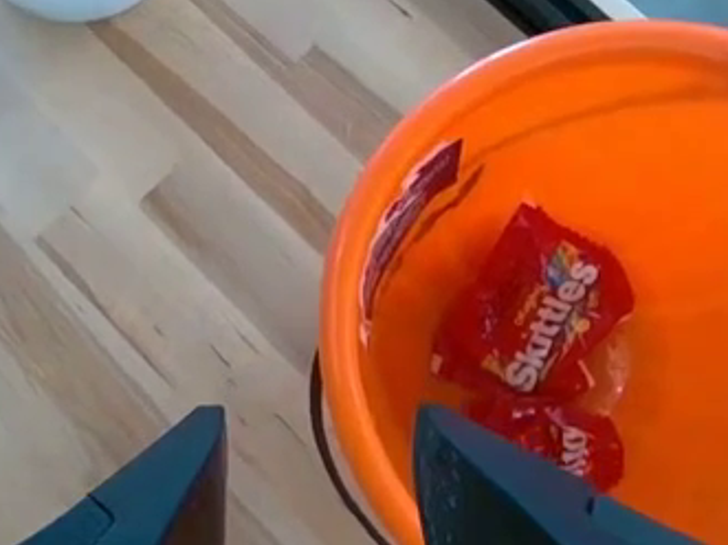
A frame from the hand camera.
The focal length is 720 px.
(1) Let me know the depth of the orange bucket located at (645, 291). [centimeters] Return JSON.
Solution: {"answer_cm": 30.8}
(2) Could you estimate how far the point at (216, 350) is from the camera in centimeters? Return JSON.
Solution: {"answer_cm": 31.6}
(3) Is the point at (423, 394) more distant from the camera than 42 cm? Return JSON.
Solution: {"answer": false}
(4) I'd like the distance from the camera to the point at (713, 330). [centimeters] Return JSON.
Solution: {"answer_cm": 28.0}
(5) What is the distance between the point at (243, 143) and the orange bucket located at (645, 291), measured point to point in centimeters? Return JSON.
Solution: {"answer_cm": 18.5}
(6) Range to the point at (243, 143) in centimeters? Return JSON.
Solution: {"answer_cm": 33.3}
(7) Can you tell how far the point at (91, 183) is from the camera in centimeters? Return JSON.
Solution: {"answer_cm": 32.5}
